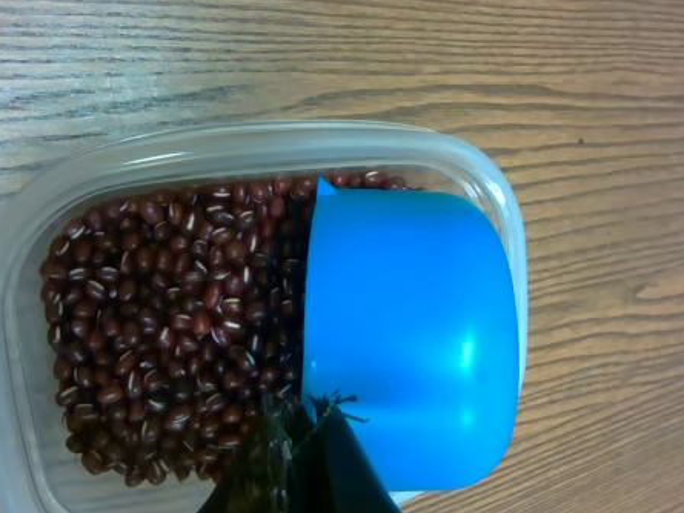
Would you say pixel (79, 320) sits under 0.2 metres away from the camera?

Yes.

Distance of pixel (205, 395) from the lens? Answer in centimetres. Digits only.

14.6

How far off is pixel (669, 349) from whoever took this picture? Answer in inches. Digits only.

13.1

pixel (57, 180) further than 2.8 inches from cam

Yes.

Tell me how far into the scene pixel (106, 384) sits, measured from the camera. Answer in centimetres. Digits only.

14.0

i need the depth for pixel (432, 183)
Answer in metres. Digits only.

0.168

